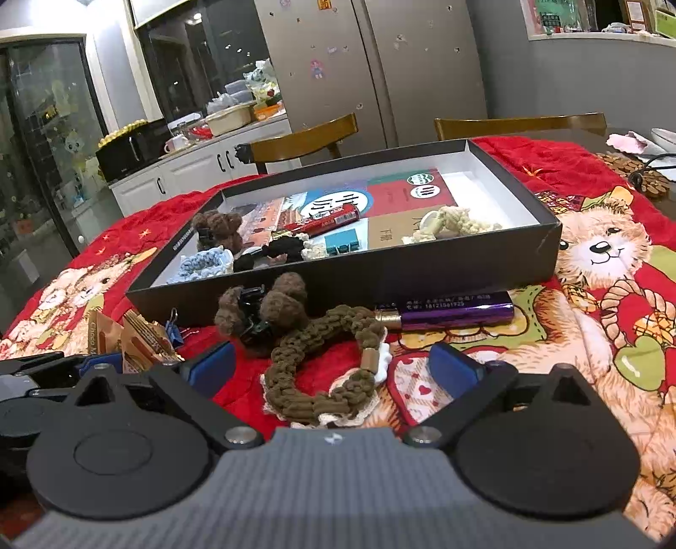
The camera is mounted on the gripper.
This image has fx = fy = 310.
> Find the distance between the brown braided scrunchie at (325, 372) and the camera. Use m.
About 0.167 meters from the camera.
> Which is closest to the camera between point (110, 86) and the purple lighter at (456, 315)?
The purple lighter at (456, 315) is nearer the lens.
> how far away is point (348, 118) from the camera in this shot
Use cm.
Roughly 99.3 centimeters from the viewpoint.
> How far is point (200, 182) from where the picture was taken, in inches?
Its depth is about 70.2 inches.
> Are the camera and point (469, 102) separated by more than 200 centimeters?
no
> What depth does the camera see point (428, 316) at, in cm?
That's 17.2 centimeters.
